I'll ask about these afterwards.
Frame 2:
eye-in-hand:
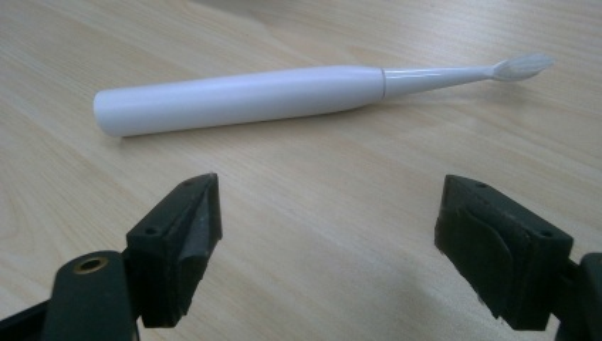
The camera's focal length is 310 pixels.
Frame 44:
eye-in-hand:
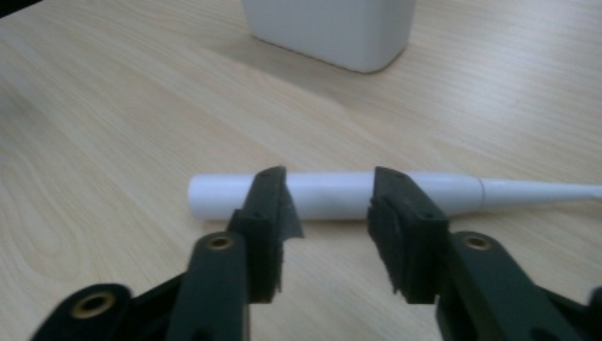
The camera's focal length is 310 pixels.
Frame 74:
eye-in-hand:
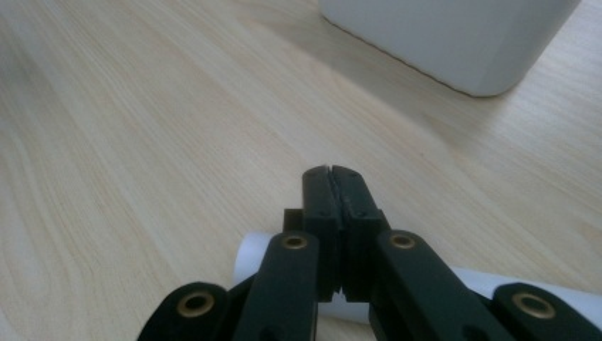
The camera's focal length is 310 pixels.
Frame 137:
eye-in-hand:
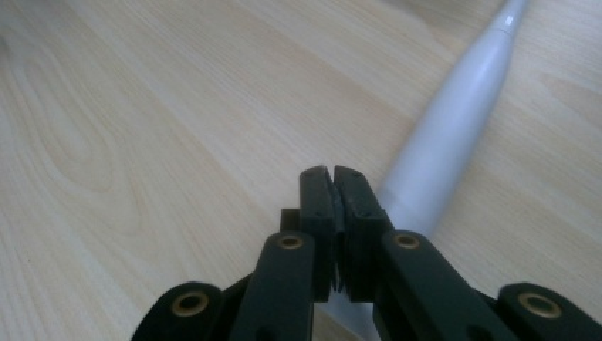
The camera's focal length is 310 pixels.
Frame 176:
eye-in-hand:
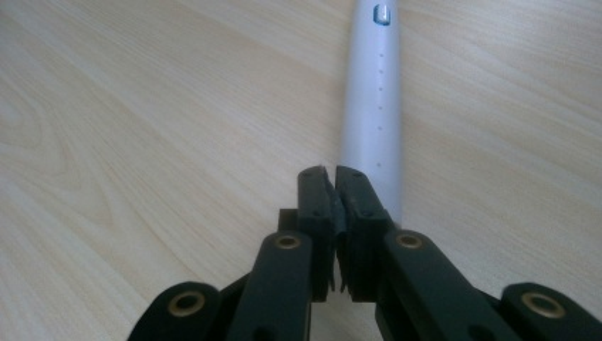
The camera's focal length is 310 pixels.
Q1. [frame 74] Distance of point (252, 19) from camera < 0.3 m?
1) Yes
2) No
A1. 1

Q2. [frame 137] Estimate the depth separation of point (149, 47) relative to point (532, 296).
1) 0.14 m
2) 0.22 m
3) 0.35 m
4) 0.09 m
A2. 1

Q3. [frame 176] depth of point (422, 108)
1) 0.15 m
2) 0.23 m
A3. 1

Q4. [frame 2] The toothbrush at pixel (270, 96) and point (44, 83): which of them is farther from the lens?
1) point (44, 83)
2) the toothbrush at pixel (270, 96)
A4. 1

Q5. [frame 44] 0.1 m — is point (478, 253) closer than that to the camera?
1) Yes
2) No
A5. 1

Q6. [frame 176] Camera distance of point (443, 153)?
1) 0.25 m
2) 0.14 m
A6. 2

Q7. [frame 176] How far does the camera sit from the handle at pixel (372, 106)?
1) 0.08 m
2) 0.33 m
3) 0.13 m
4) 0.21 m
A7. 3

